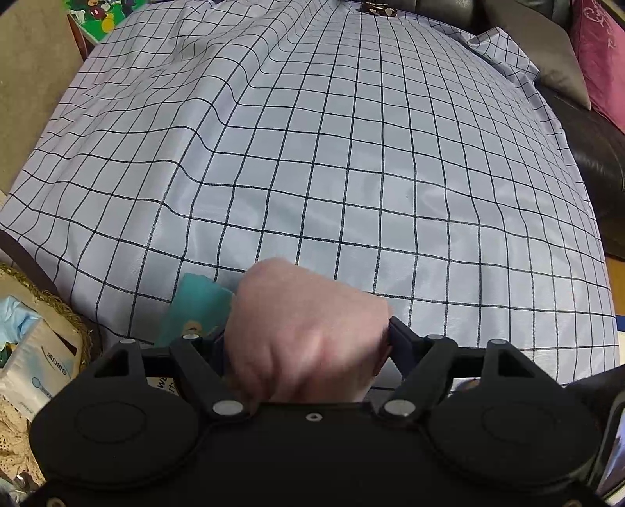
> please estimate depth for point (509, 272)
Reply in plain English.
As far as I can tell, point (509, 272) is 236 millimetres from the camera.
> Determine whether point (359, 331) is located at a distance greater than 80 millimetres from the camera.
Yes
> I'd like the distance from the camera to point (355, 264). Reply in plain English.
In this image, the depth of point (355, 264) is roughly 241 millimetres.
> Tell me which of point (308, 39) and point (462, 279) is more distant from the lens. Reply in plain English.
Of point (308, 39) and point (462, 279), the more remote from the camera is point (308, 39).
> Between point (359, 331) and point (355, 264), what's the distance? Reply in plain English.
The actual distance between point (359, 331) and point (355, 264) is close to 124 millimetres.
